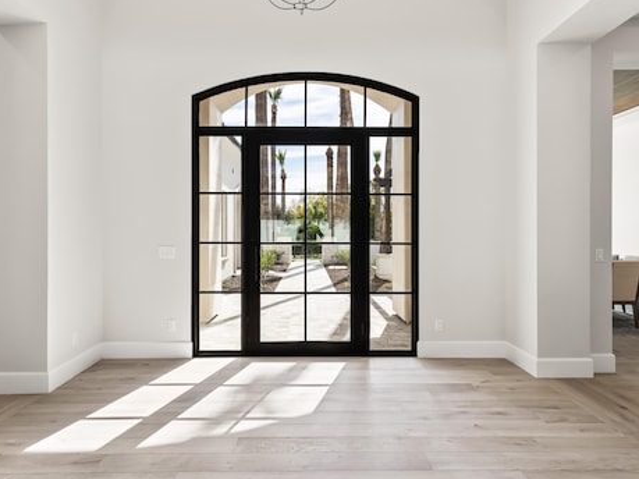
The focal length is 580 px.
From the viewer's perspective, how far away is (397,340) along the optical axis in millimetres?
5467

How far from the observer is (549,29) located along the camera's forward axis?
4449 millimetres

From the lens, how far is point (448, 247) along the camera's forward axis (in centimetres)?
536

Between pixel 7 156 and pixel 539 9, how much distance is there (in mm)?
4237

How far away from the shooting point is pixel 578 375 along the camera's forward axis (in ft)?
15.6

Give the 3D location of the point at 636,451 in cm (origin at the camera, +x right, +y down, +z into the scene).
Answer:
(172, 115, 320)

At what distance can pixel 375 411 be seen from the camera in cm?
383

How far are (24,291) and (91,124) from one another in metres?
1.64

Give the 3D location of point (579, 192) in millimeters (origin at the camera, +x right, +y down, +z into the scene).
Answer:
(2109, -380, 4719)

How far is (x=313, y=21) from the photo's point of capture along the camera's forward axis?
5.29 m

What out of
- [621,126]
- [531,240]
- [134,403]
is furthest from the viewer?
[621,126]

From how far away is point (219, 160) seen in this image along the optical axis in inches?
212

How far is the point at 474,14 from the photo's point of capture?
532cm

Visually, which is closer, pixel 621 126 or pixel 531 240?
pixel 531 240

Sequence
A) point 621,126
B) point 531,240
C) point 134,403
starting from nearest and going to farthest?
point 134,403, point 531,240, point 621,126

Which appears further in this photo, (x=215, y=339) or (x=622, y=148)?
(x=622, y=148)

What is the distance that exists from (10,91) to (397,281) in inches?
142

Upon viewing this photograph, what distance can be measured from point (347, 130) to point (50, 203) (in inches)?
105

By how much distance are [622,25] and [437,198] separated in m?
2.17

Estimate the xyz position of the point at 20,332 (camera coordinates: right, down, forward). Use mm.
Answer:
(-2170, 670, 4142)

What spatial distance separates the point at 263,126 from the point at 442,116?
5.44 ft

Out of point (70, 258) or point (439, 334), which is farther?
point (439, 334)

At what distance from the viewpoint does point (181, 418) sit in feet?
12.0
